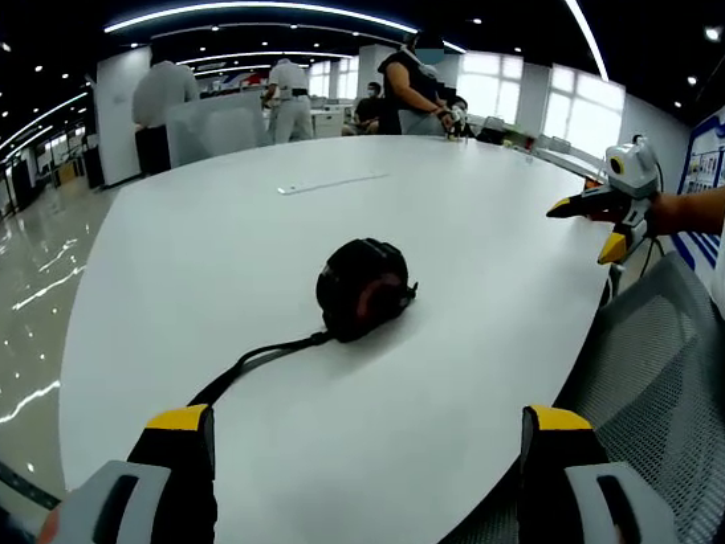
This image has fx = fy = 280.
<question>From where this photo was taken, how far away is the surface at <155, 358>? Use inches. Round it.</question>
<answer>Close to 9 inches.</answer>
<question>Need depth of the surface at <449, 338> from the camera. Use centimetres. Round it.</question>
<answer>Somewhere near 27 centimetres.</answer>
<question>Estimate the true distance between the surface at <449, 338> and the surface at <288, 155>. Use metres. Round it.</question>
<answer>They're about 0.86 metres apart.</answer>
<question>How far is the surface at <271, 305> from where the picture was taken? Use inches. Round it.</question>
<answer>It's about 12 inches away.</answer>
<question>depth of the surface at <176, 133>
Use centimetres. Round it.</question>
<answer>That's 84 centimetres.</answer>
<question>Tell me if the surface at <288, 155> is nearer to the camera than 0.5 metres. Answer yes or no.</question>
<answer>no</answer>
